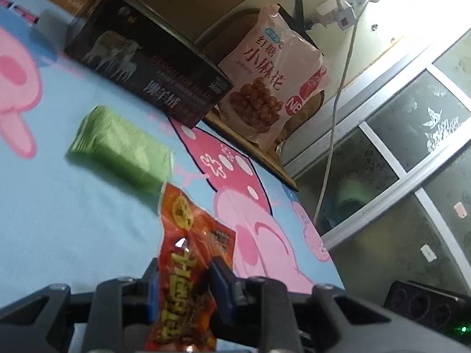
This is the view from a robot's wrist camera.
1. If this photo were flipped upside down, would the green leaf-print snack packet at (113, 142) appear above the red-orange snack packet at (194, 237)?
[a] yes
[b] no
[b]
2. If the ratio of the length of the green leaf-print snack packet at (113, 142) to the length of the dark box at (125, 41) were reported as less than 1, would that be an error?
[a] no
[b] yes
[a]
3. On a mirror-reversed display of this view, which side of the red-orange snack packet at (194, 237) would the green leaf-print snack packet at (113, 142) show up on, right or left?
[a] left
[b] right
[b]
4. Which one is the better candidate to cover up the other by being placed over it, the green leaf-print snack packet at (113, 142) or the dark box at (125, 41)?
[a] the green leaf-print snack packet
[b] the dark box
[b]
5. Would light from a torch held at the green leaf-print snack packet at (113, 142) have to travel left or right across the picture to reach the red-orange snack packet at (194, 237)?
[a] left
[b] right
[b]
